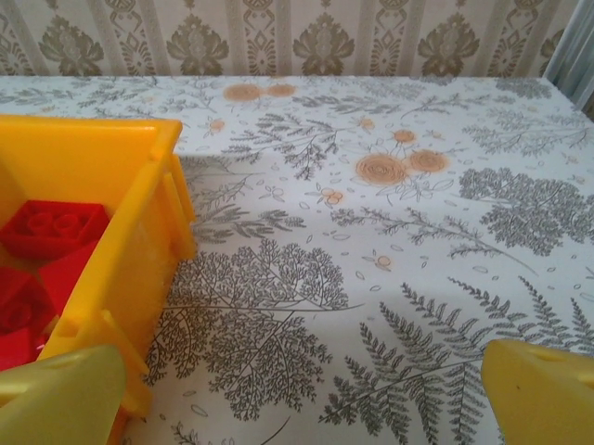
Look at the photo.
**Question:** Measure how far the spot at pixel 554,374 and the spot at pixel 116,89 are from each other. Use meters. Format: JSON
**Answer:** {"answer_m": 0.438}

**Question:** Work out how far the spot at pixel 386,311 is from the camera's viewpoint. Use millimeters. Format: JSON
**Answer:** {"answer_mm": 200}

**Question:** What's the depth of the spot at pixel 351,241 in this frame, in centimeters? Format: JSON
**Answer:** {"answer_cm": 23.7}

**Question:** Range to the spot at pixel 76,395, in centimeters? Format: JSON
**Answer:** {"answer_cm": 7.6}

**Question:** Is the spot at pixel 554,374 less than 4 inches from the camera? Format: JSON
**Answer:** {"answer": true}

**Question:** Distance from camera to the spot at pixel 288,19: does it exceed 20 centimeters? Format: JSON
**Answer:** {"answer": true}

